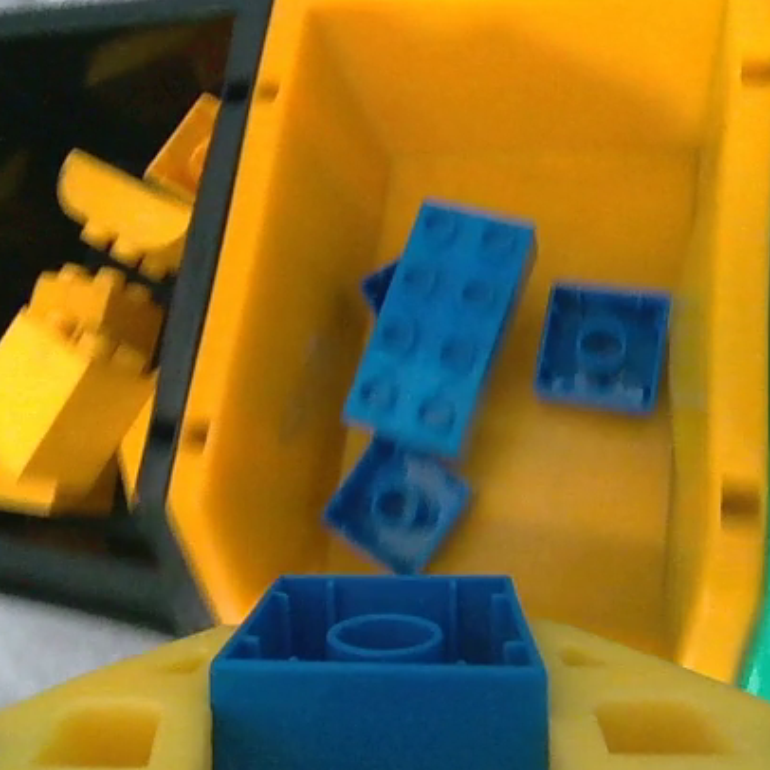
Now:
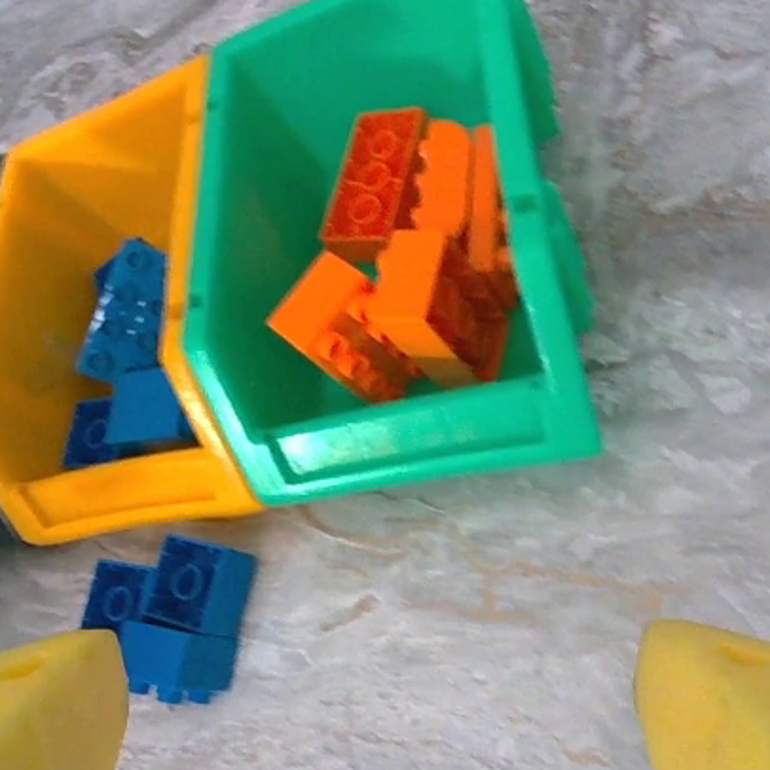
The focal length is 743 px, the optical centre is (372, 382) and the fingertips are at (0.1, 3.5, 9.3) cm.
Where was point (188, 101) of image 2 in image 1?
[738, 25]
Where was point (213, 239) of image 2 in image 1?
out of view
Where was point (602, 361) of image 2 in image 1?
out of view
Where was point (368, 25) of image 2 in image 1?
out of view
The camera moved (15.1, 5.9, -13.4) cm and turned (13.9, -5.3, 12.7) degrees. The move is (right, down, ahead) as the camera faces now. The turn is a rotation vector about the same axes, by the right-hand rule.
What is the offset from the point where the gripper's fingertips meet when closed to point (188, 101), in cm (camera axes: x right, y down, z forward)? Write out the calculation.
Match in image 1: (738, 25)
Lens distortion: small
Corrected for the turn = (738, 25) rotated by (-13.9, 5.3, -12.7) degrees = (722, 143)
Disparity in x = 722 - 188 = 534 px
Pixels from centre = 722 - 372 = 350 px
Depth = (focal length * move right - pixels from centre * move ahead) / disparity = (743 * 15.1 - 350 * (-13.4)) / 534 = (11219.3 - (-4690)) / 534 = 15909.3 / 534 = 29.8 cm
Right of the camera = (x - centre x) * depth / focal length = (188 - 372) * 29.8 / 743 = -7.4 cm
Down from the camera = (y - centre y) * depth / focal length = (101 - 382) * 29.8 / 743 = -11.3 cm
From the fingertips = (right, down, depth) - fingertips = (-7.4, -11.3, 29.8) - (0.1, 3.5, 9.3) = (-7.5, -14.8, 20.5) cm
If I closed now, would that point be between the fingertips? no
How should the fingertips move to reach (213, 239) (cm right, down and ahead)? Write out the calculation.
Match in image 1: out of view, so can't triangulate
Estimated depth: about 25.4 cm
Right of the camera = (x - centre x) * depth / focal length = (213 - 372) * 25.4 / 743 = -5.4 cm
Down from the camera = (y - centre y) * depth / focal length = (239 - 382) * 25.4 / 743 = -4.9 cm
From the fingertips = (right, down, depth) - fingertips = (-5.4, -4.9, 25.4) - (0.1, 3.5, 9.3) = (-5.5, -8.4, 16.1) cm
If I closed now, would that point be between the fingertips? no
